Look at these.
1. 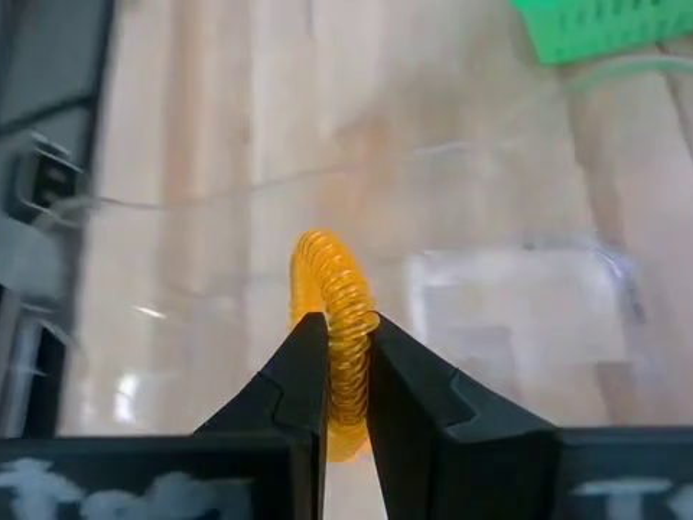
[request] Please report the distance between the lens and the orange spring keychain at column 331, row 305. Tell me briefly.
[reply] Maybe 10.1cm.
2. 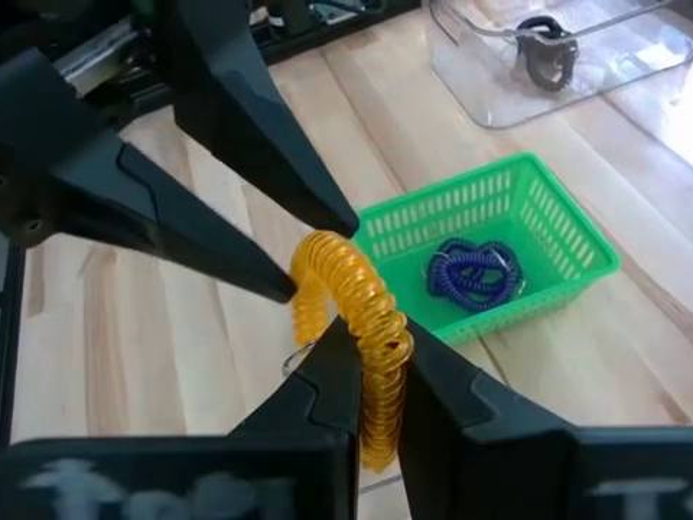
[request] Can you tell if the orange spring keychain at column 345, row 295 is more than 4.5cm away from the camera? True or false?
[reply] True
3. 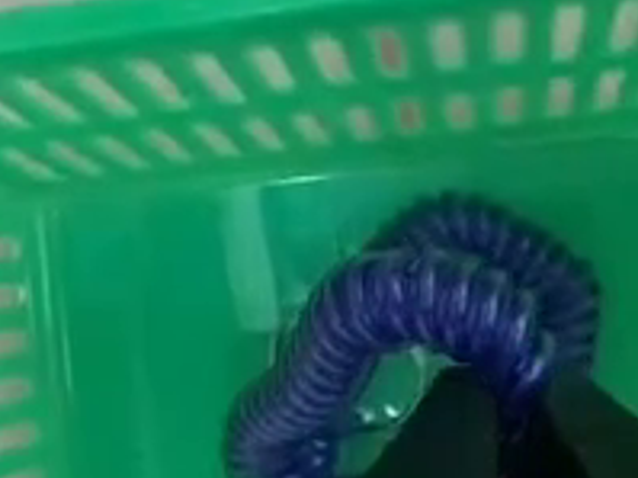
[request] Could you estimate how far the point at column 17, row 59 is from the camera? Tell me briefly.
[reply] 11.8cm, roughly.
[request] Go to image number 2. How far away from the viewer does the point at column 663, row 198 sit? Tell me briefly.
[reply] Roughly 37.1cm.
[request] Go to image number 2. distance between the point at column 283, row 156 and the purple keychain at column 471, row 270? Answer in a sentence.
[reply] They're about 25.1cm apart.
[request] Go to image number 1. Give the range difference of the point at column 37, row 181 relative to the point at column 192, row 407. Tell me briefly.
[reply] Just about 3.9cm.
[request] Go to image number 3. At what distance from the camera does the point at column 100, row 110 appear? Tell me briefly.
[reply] Roughly 13.4cm from the viewpoint.
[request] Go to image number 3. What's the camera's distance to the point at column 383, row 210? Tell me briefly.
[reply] 16.0cm from the camera.
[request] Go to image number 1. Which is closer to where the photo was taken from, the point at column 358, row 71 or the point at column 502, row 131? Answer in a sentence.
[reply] The point at column 502, row 131 is closer.
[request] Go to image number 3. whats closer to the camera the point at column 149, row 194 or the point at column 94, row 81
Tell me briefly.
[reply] the point at column 94, row 81
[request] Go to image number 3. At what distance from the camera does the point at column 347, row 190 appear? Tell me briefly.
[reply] Estimated at 16.1cm.
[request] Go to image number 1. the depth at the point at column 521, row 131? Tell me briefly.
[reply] 24.2cm from the camera.
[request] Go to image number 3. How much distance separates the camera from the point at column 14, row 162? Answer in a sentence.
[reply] That's 15.0cm.
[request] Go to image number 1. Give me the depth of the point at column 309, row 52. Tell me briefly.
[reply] Somewhere near 30.6cm.
